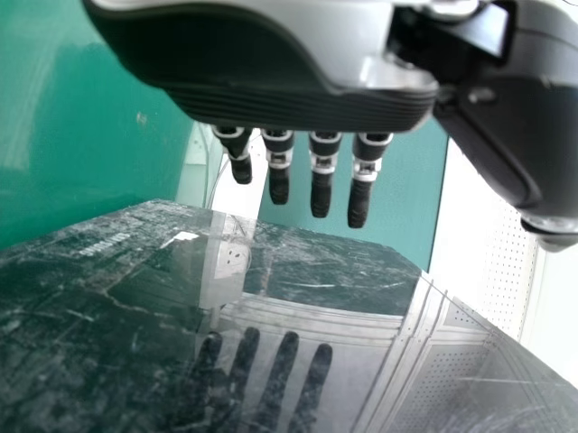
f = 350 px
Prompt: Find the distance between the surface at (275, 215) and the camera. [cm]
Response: 90.9cm.

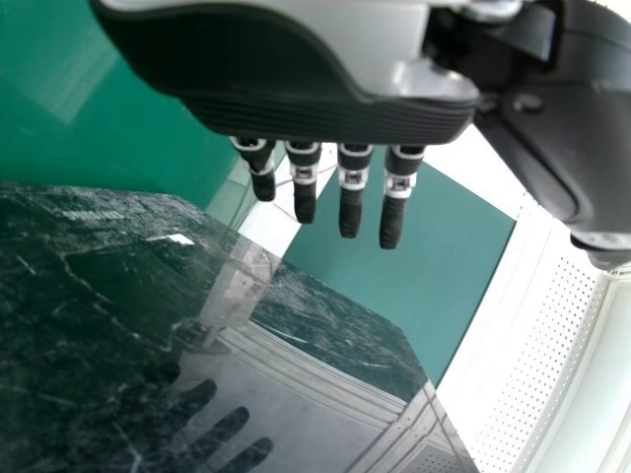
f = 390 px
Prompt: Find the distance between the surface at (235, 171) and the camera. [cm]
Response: 61.6cm.

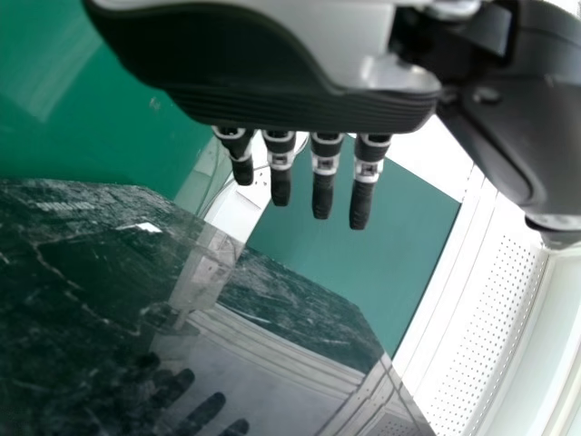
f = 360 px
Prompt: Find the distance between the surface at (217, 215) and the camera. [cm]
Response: 87.7cm.

